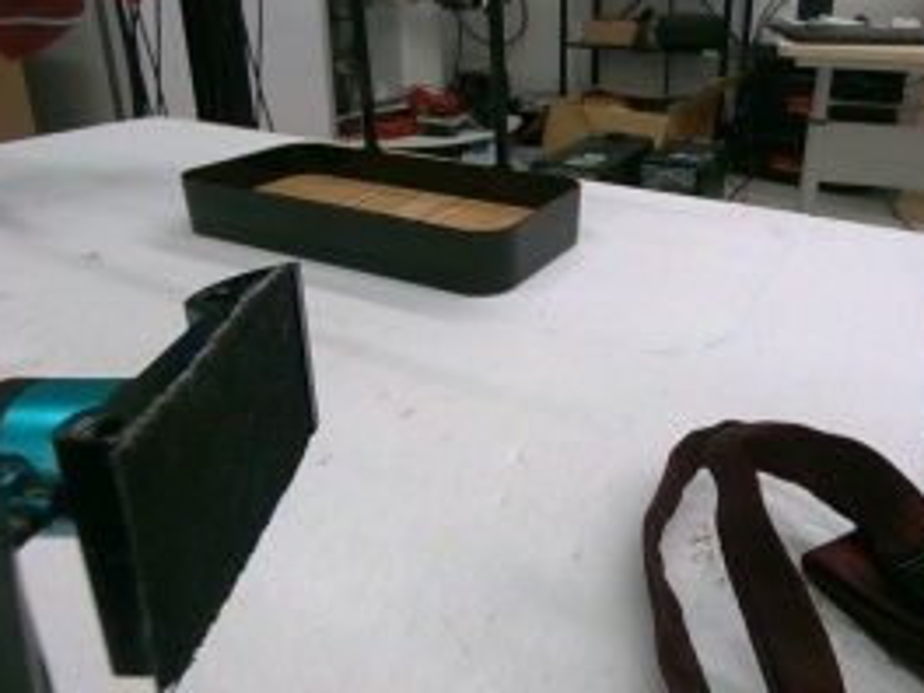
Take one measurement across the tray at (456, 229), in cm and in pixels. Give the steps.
True span ≈ 20.2 cm
Edges: (182, 186), (573, 244)
Span in the image = √((573 − 182)² + (244 − 186)²) = 395 px
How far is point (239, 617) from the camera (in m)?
0.17
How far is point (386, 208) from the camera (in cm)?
41.5
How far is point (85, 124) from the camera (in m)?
2.23
